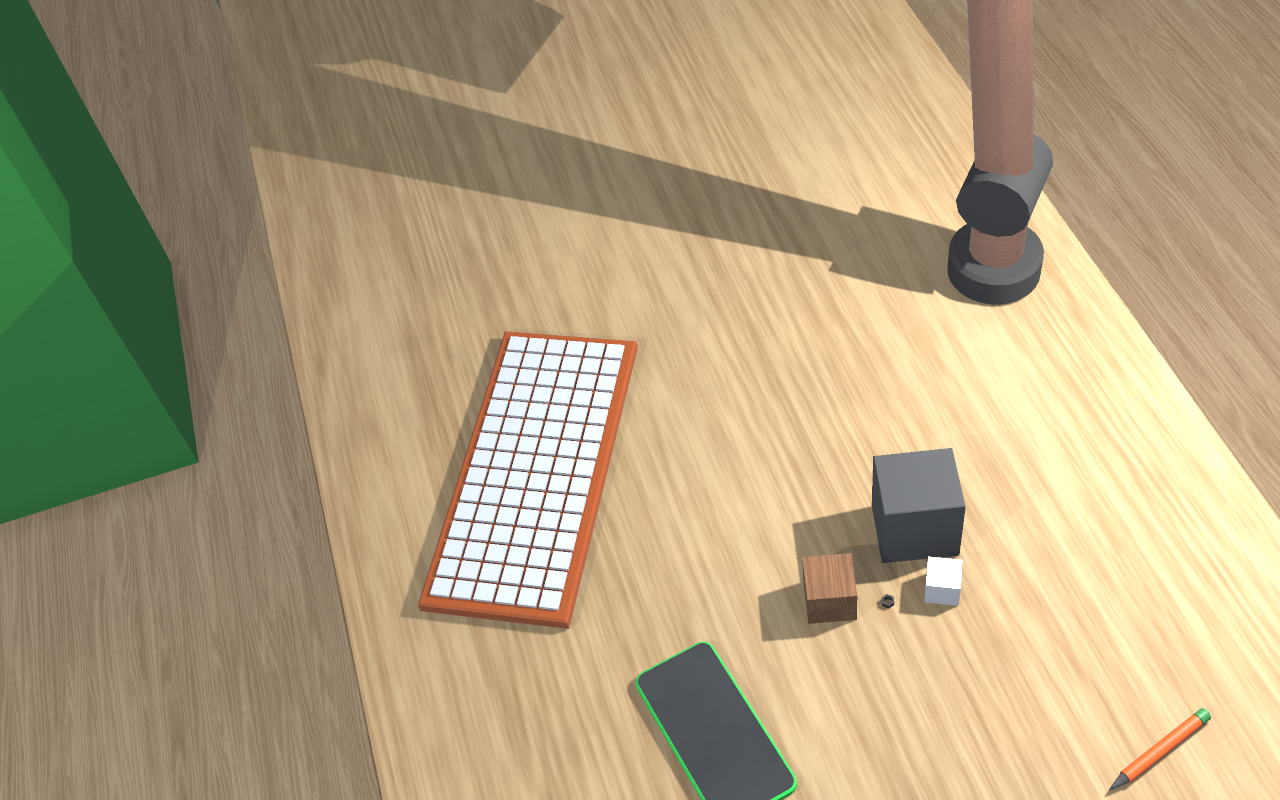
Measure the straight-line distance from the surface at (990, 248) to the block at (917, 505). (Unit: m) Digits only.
0.3
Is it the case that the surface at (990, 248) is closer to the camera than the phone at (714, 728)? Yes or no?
no
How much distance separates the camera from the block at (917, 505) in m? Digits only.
1.1
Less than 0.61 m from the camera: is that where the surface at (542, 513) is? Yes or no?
no
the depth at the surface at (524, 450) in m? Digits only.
1.3
